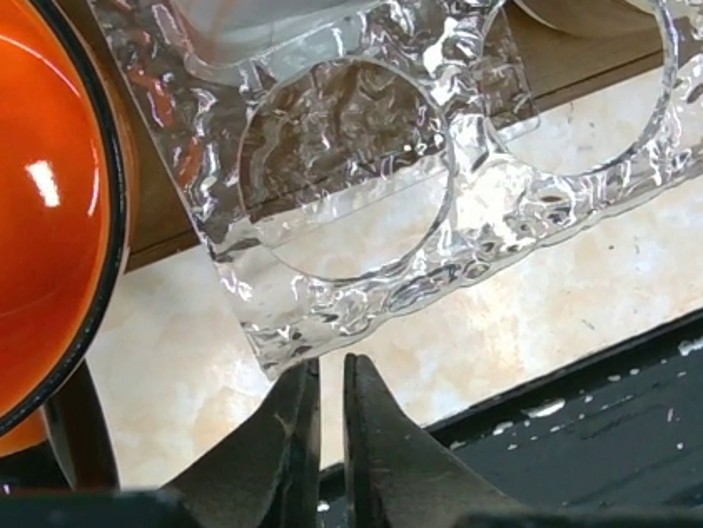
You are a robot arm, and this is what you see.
Input: How far is the point at (338, 22) from where the picture was taken? (in metres) Leave out the unit.
Output: 0.115
Input: I want to know how far the point at (695, 301) is from the camera. (in metres) Leave out the unit.
Output: 0.268
Input: what depth is the point at (294, 179) at
(in metres) Leave out the unit.
Output: 0.119
Input: Along the viewing direction, how far away is the point at (237, 273)? (in metres) Leave out the unit.
Output: 0.120
Input: is the point at (169, 149) behind the point at (191, 303) depth-wise
Write 1 for yes and 0 for no.
Output: 0
Input: From where this photo was taken, how far away is the point at (543, 17)? (in metres) Leave out the unit.
Output: 0.201
Input: Find the real distance, not the image one, between the point at (338, 22) and the point at (695, 301). (in metres) Leave out the unit.
Output: 0.207
